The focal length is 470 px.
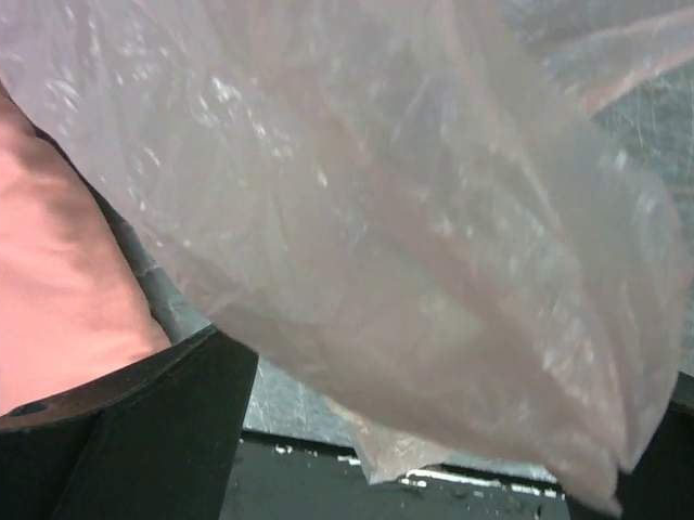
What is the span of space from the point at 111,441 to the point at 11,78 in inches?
6.54

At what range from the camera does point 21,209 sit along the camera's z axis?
7.48 inches

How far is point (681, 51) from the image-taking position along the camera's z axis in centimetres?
18.4

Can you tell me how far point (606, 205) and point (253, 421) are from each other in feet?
0.674

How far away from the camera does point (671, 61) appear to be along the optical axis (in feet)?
0.608

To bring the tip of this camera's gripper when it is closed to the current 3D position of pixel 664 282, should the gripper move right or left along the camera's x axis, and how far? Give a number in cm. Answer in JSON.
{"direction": "right", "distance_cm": 14.0}

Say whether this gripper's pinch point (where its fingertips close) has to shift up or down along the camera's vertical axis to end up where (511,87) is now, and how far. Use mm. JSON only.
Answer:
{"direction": "up", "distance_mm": 93}

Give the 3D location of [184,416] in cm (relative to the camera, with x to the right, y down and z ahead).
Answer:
(-3.5, 3.4, 10.5)

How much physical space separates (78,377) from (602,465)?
0.207 metres

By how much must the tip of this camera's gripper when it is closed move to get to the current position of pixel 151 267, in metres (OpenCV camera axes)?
(-0.104, -0.016, 0.077)

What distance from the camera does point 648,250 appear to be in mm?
208

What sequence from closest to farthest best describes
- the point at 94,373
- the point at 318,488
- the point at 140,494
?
the point at 140,494 → the point at 94,373 → the point at 318,488

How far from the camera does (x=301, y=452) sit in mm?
252

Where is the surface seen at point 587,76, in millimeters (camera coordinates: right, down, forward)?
(103, -79, 190)

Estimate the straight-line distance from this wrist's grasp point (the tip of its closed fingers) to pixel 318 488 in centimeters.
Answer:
15.4

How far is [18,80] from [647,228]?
10.54 inches

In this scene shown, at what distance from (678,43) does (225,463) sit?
0.763ft

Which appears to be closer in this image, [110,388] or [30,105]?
[110,388]

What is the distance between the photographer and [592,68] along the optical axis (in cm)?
18.9

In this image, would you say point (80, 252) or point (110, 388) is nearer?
point (110, 388)

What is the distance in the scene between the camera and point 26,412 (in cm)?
8.2

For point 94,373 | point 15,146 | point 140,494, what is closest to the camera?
point 140,494

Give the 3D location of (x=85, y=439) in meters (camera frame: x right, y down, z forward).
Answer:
(-0.039, 0.027, 0.074)

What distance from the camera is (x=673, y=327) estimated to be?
8.61 inches

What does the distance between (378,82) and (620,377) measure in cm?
15.1

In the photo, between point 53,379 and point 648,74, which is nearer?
point 648,74

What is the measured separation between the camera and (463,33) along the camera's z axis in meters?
0.189
